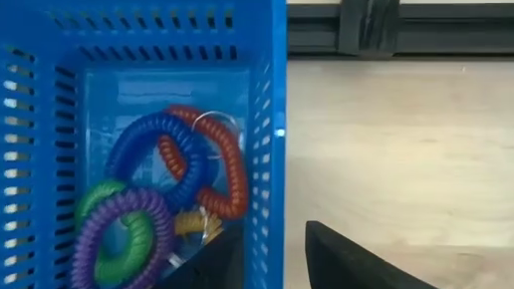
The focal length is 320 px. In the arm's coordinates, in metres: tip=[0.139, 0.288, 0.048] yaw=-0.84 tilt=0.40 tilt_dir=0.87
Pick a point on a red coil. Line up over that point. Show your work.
Red coil: at (229, 207)
Going straight down, the gripper lands at: (277, 233)
Error right in the picture ~ -0.022 m
Error up in the picture ~ 0.007 m
Picture right, in the arm's axes = (cos(yaw), sin(yaw)) = (cos(-0.84), sin(-0.84)) = (0.667, -0.745)
Picture up, in the arm's axes = (-sin(yaw), cos(yaw)) = (0.745, 0.667)
Move = error right * picture right + error up * picture up = -0.022 * (0.667, -0.745) + 0.007 * (0.745, 0.667) = (-0.009, 0.021) m
Goal = tip + move = (0.139, 0.288) + (-0.009, 0.021) = (0.130, 0.309) m
Length of the move = sqrt((-0.009)**2 + 0.021**2) = 0.023 m
Lined up to begin with (within 0.02 m)? 0.023 >= 0.02, so no
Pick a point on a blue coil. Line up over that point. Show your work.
Blue coil: at (156, 125)
Going straight down, the gripper lands at: (277, 233)
Error right in the picture ~ -0.057 m
Error up in the picture ~ 0.047 m
Picture right, in the arm's axes = (cos(yaw), sin(yaw)) = (cos(-0.84), sin(-0.84)) = (0.667, -0.745)
Picture up, in the arm's axes = (-sin(yaw), cos(yaw)) = (0.745, 0.667)
Move = error right * picture right + error up * picture up = -0.057 * (0.667, -0.745) + 0.047 * (0.745, 0.667) = (-0.003, 0.074) m
Goal = tip + move = (0.139, 0.288) + (-0.003, 0.074) = (0.136, 0.362) m
Length of the move = sqrt((-0.003)**2 + 0.074**2) = 0.074 m
Lined up to begin with (within 0.02 m)? 0.074 >= 0.02, so no
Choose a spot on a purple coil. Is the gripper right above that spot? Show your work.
Purple coil: at (133, 199)
Going straight down, the gripper lands at: (277, 233)
Error right in the picture ~ -0.065 m
Error up in the picture ~ 0.011 m
Picture right, in the arm's axes = (cos(yaw), sin(yaw)) = (cos(-0.84), sin(-0.84)) = (0.667, -0.745)
Picture up, in the arm's axes = (-sin(yaw), cos(yaw)) = (0.745, 0.667)
Move = error right * picture right + error up * picture up = -0.065 * (0.667, -0.745) + 0.011 * (0.745, 0.667) = (-0.035, 0.056) m
Goal = tip + move = (0.139, 0.288) + (-0.035, 0.056) = (0.104, 0.344) m
Length of the move = sqrt((-0.035)**2 + 0.056**2) = 0.066 m
Lined up (within 0.02 m)? 0.066 >= 0.02, so no
